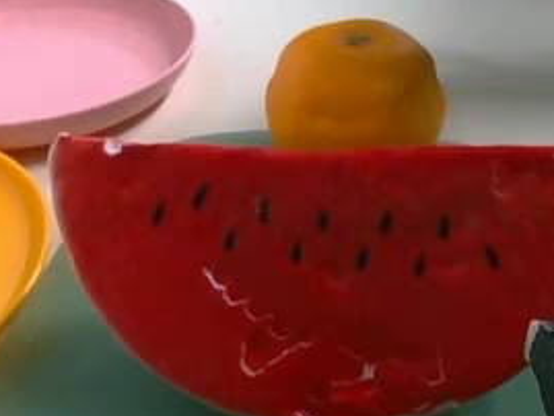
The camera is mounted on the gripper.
Where in the image do you see the watermelon wedge, and how far from the camera (in cm)? Not visible? Then just say 'null'. (349,279), 21.1 cm
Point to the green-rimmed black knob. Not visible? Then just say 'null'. null
What distance is pixel (402,120) from the camera at? 32.2 cm, roughly.
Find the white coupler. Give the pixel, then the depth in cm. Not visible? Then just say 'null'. null
